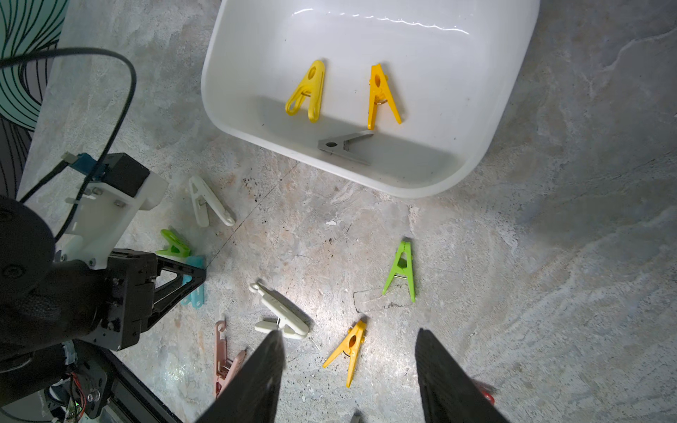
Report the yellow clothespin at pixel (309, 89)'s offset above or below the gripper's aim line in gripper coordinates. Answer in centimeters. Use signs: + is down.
-8.2

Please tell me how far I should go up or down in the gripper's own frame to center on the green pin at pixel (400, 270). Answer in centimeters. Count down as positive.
5.2

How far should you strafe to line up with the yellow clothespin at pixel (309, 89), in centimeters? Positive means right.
-3.9

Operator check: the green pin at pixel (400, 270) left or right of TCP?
right

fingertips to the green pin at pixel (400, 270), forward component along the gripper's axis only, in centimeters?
10.4

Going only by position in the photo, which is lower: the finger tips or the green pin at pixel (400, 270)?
the finger tips

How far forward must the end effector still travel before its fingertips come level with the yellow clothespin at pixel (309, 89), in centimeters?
20.8

